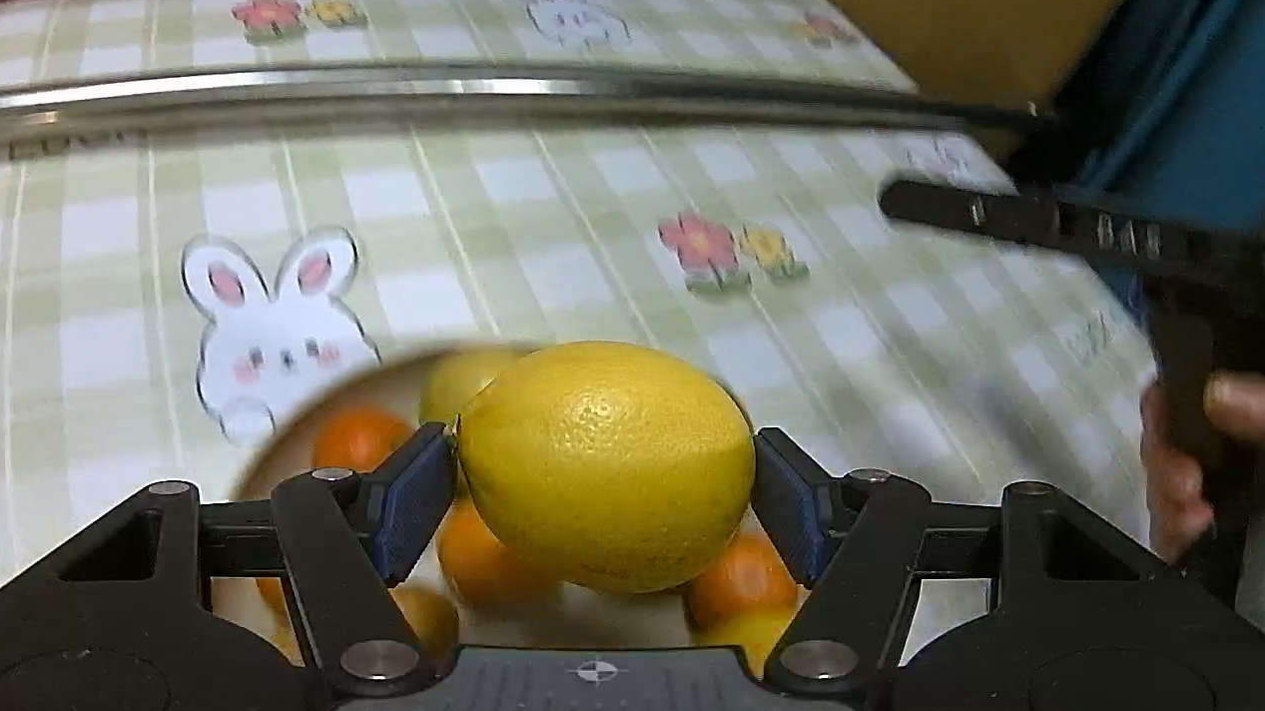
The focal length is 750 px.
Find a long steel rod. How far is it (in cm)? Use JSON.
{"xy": [342, 95], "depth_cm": 33.0}
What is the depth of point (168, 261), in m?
0.257
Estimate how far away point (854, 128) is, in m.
0.496
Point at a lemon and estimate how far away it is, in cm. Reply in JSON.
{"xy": [609, 460], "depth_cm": 12.3}
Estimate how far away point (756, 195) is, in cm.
40.2
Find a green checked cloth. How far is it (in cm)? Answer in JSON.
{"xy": [43, 335], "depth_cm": 21.6}
